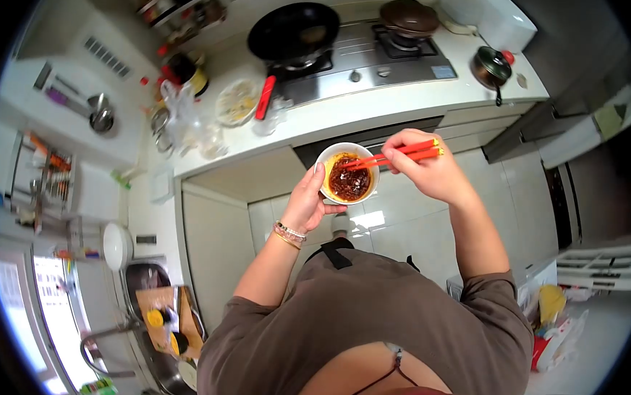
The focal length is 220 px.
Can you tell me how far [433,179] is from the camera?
23.8 cm

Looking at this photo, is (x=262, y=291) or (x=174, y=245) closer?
(x=262, y=291)

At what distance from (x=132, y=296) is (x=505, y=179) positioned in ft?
7.95

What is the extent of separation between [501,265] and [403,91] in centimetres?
59.4

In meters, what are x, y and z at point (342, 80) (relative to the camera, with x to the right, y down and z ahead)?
(0.088, -0.383, 0.653)

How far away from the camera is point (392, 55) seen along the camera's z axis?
2.142 ft

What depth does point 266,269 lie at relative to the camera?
14.57 inches

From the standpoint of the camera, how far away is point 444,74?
602mm

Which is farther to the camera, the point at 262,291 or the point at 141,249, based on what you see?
the point at 141,249

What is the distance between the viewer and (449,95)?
0.61m

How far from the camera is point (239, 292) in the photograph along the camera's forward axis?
37.0 centimetres

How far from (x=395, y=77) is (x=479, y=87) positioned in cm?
34.3

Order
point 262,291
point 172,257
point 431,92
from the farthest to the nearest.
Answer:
point 172,257 > point 431,92 > point 262,291

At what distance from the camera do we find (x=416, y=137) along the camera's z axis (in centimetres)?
25.1

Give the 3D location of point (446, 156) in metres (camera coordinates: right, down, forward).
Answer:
(0.155, -0.047, 0.228)

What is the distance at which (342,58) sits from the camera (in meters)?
0.67

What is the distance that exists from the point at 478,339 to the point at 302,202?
1.081 feet

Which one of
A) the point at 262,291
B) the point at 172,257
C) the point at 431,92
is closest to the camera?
the point at 262,291

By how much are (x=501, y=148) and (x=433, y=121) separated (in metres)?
0.89

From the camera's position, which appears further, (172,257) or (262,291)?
(172,257)

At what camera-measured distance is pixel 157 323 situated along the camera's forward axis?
57.8 centimetres

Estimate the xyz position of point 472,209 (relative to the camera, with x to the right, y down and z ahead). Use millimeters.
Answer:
(207, 18, 239)

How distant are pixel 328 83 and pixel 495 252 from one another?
66.3cm
